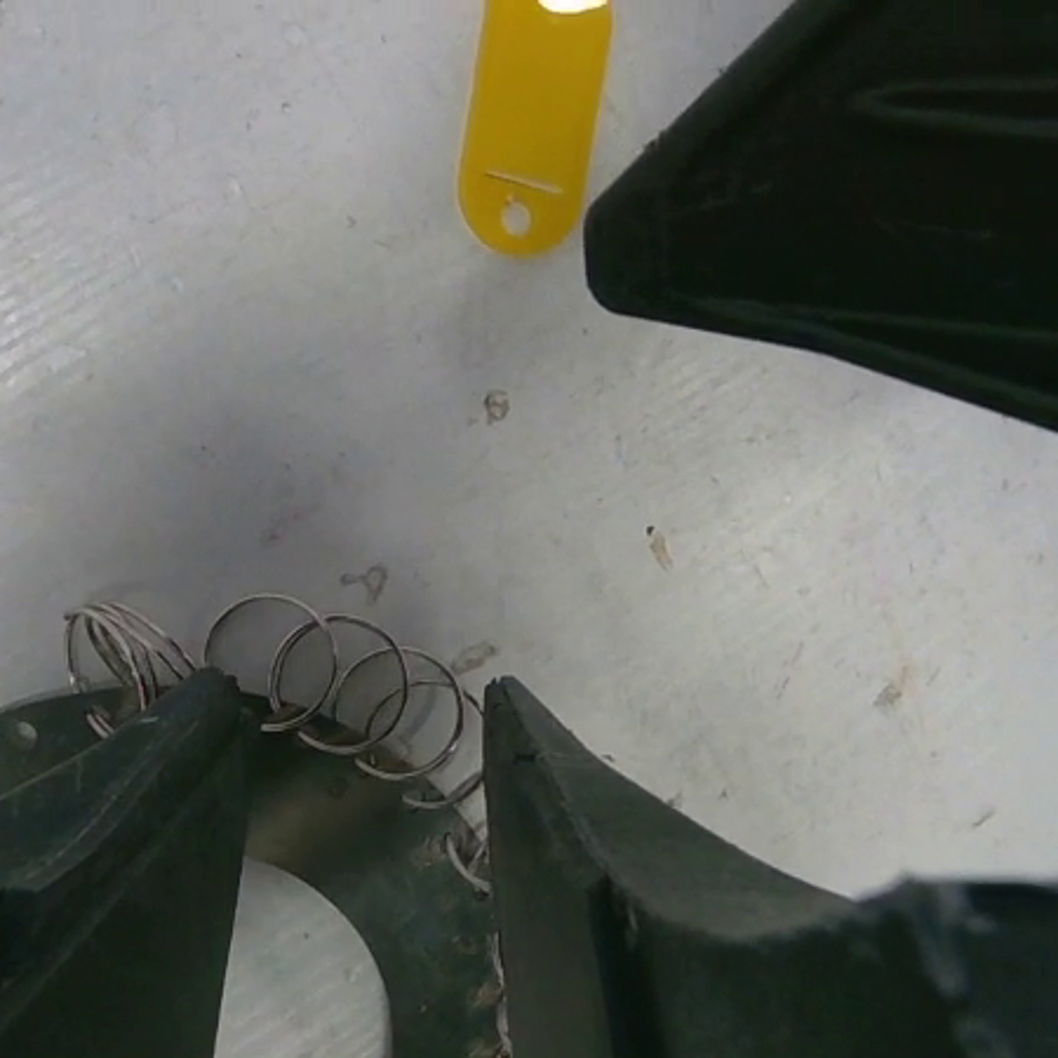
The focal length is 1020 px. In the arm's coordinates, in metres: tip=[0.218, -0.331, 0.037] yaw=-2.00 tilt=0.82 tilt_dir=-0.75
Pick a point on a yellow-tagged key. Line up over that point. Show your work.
Yellow-tagged key: pixel (541, 52)
Where the gripper would land: (317, 659)
Gap right in the picture ≈ 0.036 m
Gap up in the picture ≈ 0.101 m
Picture right, in the arm's axes = (cos(yaw), sin(yaw)) = (cos(-2.00), sin(-2.00)) = (-0.416, -0.909)
Picture up, in the arm's axes = (-sin(yaw), cos(yaw)) = (0.909, -0.416)
Move = gap right × picture right + gap up × picture up = 0.036 × (-0.416, -0.909) + 0.101 × (0.909, -0.416) = (0.077, -0.075) m
New position = tip + move = (0.218, -0.331) + (0.077, -0.075) = (0.295, -0.406) m
Length of the move = √(0.077² + (-0.075)²) = 0.107 m
Lined up before the move (within 0.02 m)? 0.107 ≥ 0.02, so no
